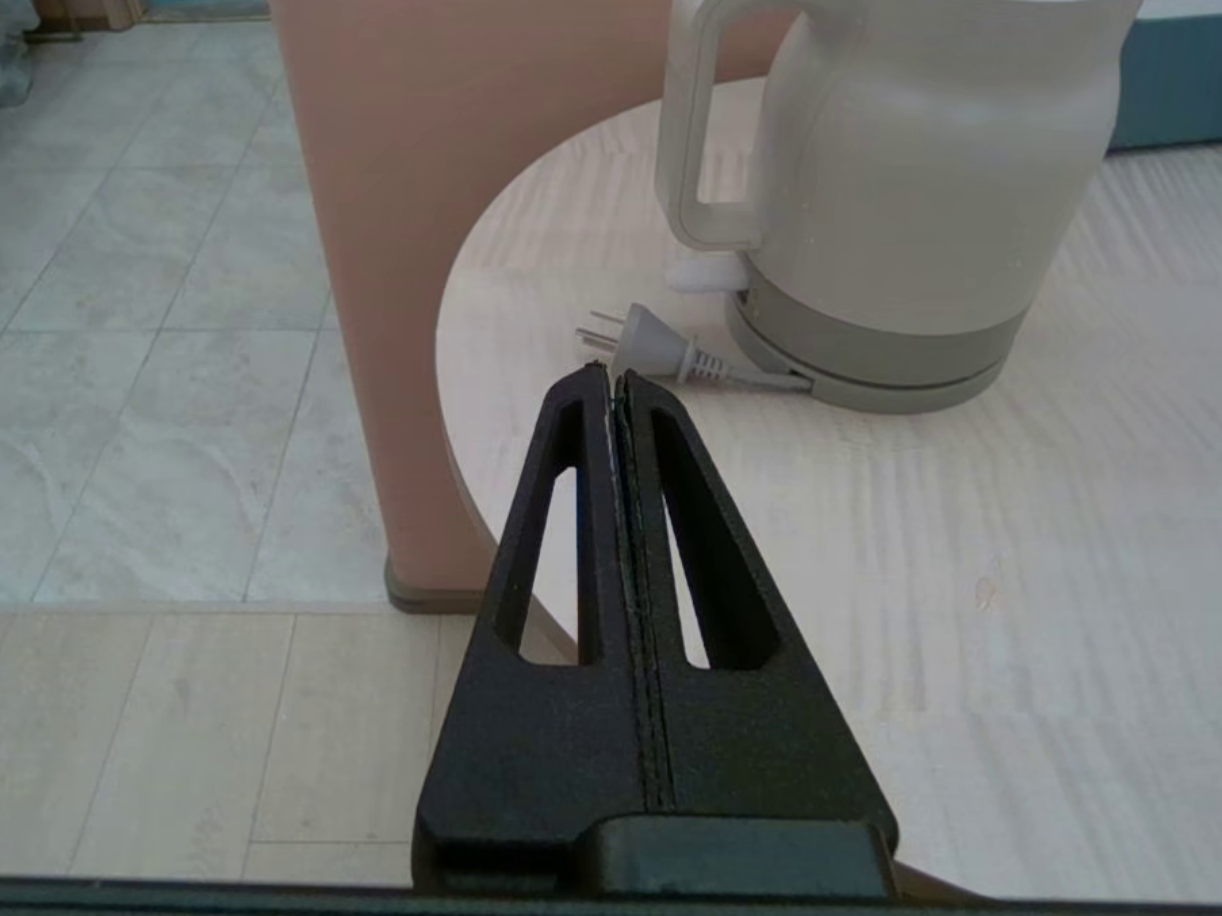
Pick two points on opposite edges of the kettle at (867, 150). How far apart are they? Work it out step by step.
Real span ≈ 17.6 cm
Endpoints: (659, 116), (1086, 186)
Span in the image = √((1086 − 659)² + (186 − 116)²) = 433 px
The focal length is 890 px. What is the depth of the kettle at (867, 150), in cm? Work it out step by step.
Distance from the camera = focal length × real span / span in the image = 890 × 17.6 / 433 = 36.2 cm
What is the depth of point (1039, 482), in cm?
39.1
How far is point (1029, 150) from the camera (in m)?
0.33
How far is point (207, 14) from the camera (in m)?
2.60
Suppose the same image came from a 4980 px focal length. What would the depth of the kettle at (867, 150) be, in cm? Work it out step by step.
Distance from the camera = focal length × real span / span in the image = 4980 × 17.6 / 433 = 202.4 cm
